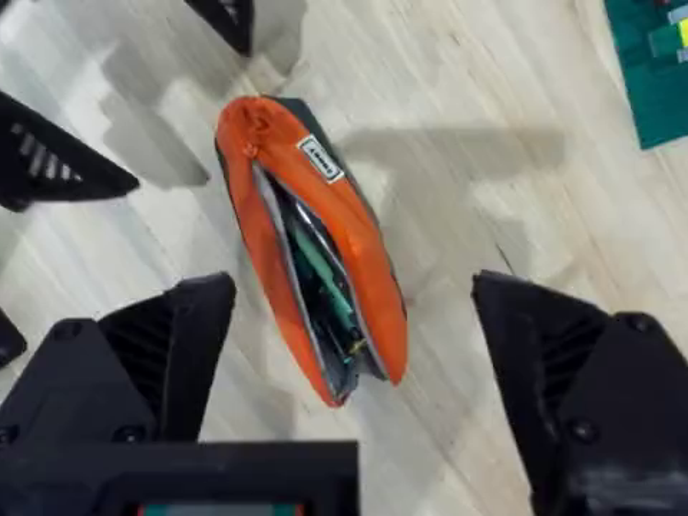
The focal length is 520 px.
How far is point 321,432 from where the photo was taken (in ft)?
1.505

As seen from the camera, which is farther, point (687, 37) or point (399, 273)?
point (399, 273)

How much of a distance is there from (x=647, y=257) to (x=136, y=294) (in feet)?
1.367

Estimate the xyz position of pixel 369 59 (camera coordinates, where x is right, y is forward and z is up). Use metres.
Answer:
(0.019, 0.396, 0.151)

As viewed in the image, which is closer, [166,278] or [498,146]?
[498,146]

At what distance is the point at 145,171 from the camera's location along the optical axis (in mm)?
421

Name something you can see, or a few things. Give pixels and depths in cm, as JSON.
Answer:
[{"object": "bag", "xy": [366, 280], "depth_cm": 34.0}]

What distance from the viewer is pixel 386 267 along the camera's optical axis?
1.167 ft

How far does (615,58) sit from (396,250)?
21.8 centimetres

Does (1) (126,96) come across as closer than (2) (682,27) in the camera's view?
No

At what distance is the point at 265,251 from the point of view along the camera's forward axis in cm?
34.8

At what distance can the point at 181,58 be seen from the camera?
1.321 ft

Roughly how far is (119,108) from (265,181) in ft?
0.565

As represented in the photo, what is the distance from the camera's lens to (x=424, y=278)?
427 mm

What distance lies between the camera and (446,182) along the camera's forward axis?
16.18 inches

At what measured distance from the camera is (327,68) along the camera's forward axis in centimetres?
39.9

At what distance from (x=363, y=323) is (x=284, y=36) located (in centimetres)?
22.5

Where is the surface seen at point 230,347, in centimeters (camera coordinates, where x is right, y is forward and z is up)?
(-9.7, 44.7, -7.6)
